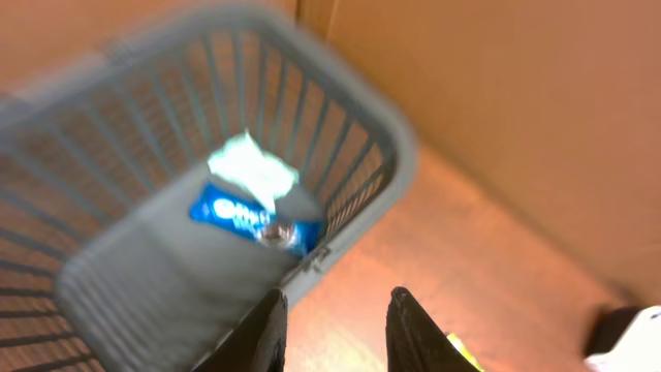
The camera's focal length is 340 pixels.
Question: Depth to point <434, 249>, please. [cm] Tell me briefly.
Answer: Somewhere near 60.6 cm.

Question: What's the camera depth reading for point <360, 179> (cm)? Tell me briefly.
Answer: It's about 42.3 cm away.

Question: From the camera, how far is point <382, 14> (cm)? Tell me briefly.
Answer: I'd say 56.7 cm.

